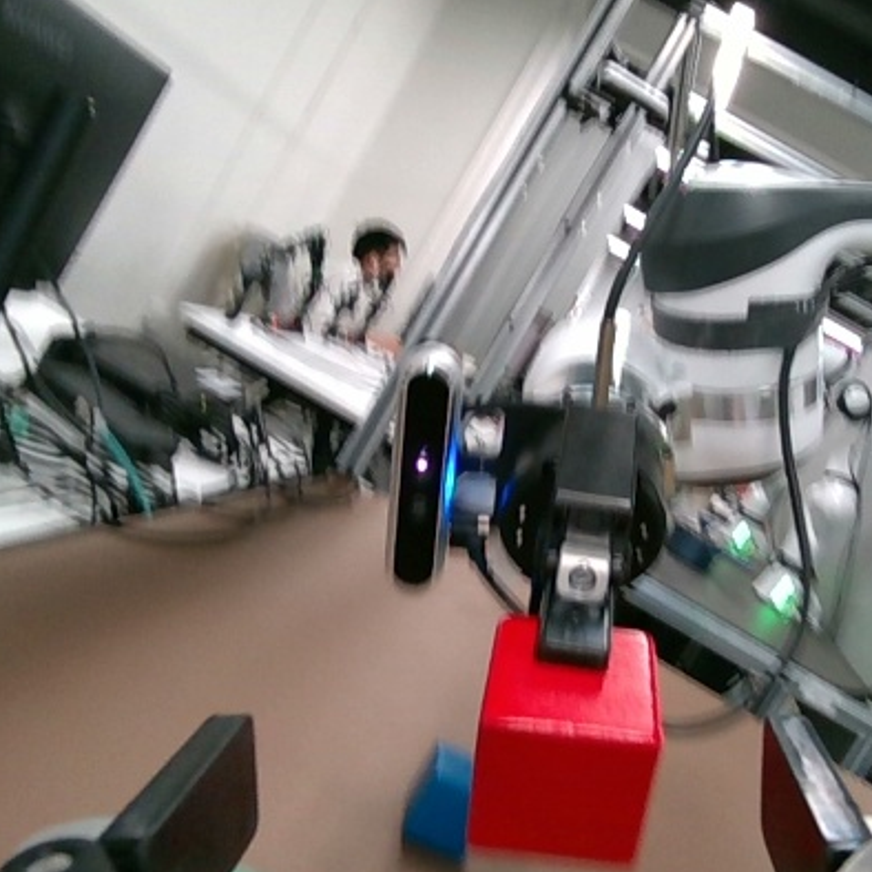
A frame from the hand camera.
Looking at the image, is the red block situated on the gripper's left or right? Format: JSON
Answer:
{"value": "right"}
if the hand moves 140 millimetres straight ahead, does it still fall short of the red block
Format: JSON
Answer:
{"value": false}
